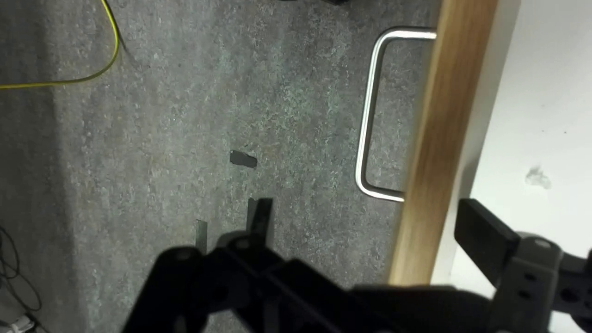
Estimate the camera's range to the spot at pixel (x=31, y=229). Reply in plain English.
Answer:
Along the camera's viewing axis, the spot at pixel (x=31, y=229) is 1.646 meters out.
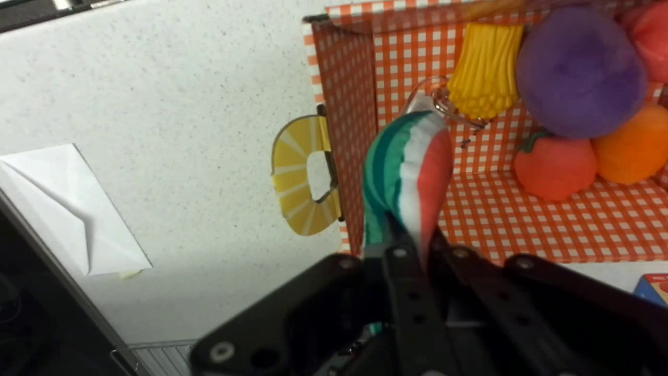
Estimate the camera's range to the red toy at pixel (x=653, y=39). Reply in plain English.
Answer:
Along the camera's viewing axis, the red toy at pixel (x=653, y=39) is 0.236 meters out.
